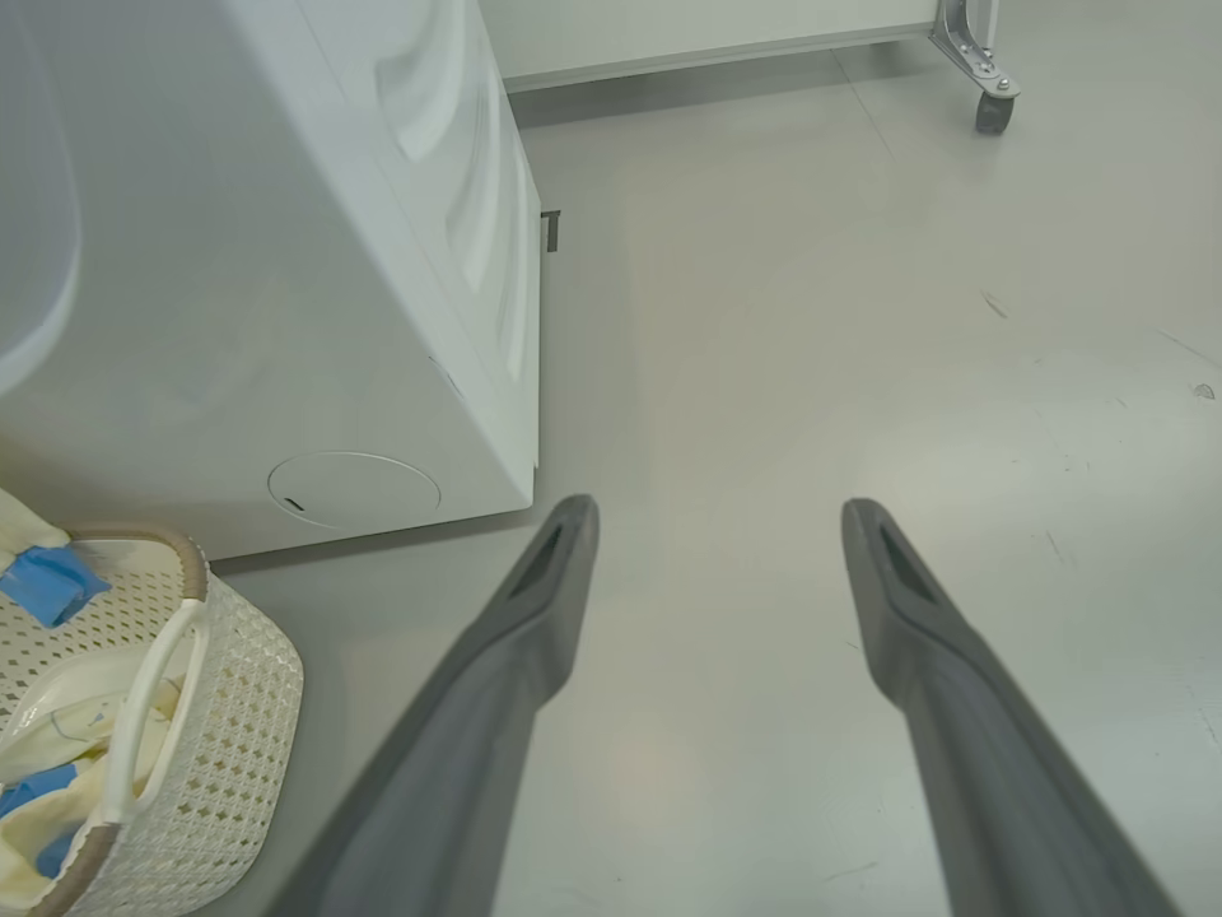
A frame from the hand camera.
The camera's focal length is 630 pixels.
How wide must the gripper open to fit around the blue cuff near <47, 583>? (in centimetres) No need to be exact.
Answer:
4 cm.
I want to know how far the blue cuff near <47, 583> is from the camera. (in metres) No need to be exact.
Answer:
0.33 m.
